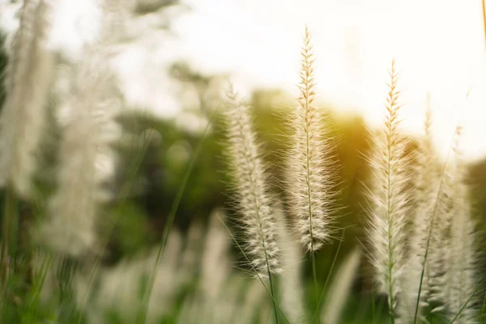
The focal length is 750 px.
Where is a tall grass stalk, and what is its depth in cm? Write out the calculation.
Location: (309, 163)
Edge pixels: (306, 27), (316, 306)
Size in the image = sqrt((316 - 306)^2 + (306 - 27)^2) = 279 px
Physical size: about 19.5 cm
Distance from the camera = focal length * physical size / size in the image = 750 * 19.5 / 279 = 52.4 cm
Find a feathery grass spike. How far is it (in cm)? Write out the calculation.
Location: (389, 201)
Edge pixels: (391, 317), (394, 60)
Size in the image = sqrt((394 - 391)^2 + (317 - 60)^2) = 257 px
Physical size: about 17.4 cm
Distance from the camera = focal length * physical size / size in the image = 750 * 17.4 / 257 = 50.8 cm
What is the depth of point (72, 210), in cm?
66.1
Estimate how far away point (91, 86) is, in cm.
60.4
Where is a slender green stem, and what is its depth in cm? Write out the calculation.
Location: (171, 220)
Edge pixels: (137, 321), (216, 108)
Size in the image = sqrt((216 - 137)^2 + (321 - 108)^2) = 227 px
Physical size: about 15.7 cm
Distance from the camera = focal length * physical size / size in the image = 750 * 15.7 / 227 = 51.9 cm
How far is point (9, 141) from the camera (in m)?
0.63
